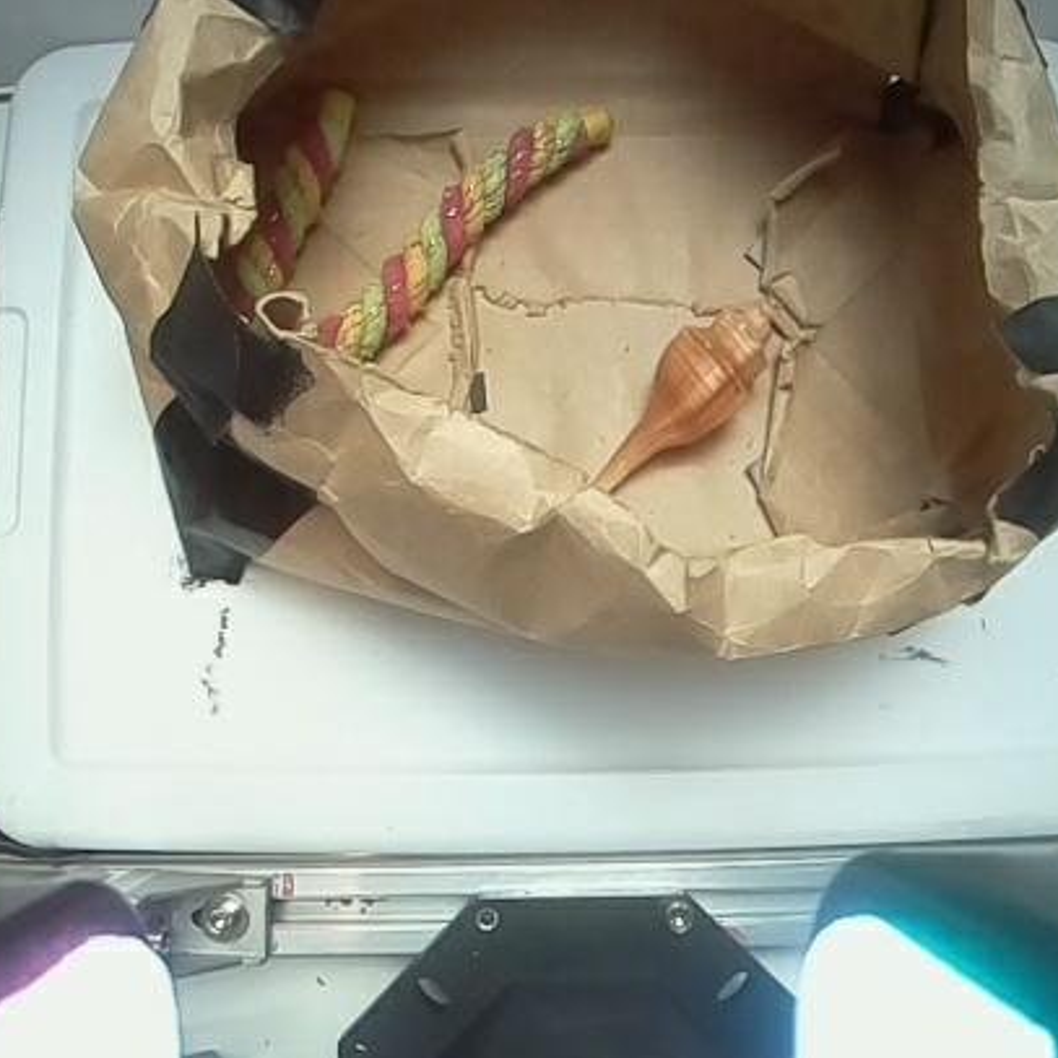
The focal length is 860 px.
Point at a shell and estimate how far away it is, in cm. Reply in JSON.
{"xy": [692, 386], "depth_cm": 27.8}
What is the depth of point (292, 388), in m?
0.19
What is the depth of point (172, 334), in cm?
18.8
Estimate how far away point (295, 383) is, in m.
0.19
